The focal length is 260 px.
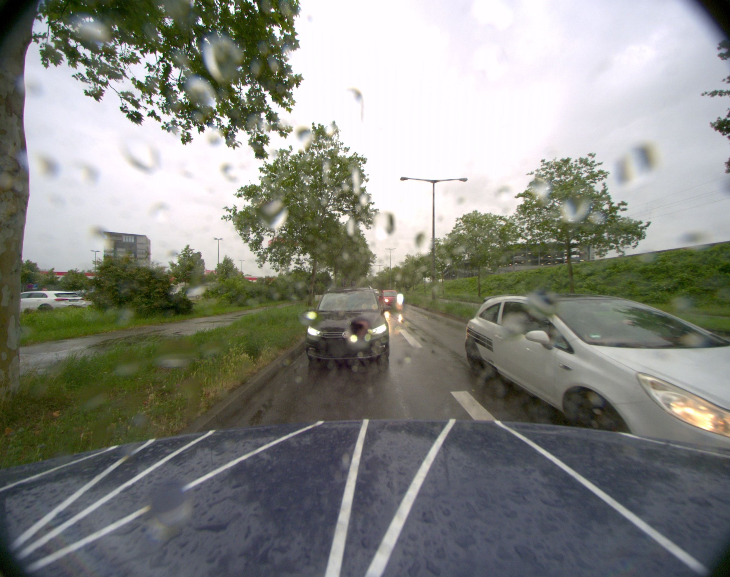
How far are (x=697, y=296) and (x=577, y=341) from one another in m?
28.7

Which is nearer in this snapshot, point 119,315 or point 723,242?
point 119,315

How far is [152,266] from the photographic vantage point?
14372mm

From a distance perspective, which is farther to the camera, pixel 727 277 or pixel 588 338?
pixel 727 277

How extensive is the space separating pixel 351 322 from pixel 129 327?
36.8 ft

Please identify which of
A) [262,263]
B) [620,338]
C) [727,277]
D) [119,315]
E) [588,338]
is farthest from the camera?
[727,277]

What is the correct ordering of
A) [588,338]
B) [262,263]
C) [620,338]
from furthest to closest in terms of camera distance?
[262,263], [588,338], [620,338]

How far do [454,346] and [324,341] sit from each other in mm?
4090

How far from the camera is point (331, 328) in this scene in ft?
17.7

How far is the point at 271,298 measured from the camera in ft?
95.6

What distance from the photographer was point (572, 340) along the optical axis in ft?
12.0

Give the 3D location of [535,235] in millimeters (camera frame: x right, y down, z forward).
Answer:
(13146, -4374, 19945)

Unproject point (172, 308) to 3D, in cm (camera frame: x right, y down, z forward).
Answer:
(-1119, 100, 1479)

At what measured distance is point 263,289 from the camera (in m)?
27.0

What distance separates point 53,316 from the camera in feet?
39.9

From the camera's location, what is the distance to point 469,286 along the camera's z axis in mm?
70476

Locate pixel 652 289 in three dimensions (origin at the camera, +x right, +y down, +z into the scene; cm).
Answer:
(2675, -21, 2395)

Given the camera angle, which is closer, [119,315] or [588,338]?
[588,338]

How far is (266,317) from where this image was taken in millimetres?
10997

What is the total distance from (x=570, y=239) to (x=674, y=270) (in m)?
16.4

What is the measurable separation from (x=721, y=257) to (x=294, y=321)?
35799mm

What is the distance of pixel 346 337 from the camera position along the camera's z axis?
4999mm

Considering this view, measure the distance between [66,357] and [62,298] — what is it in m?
16.7
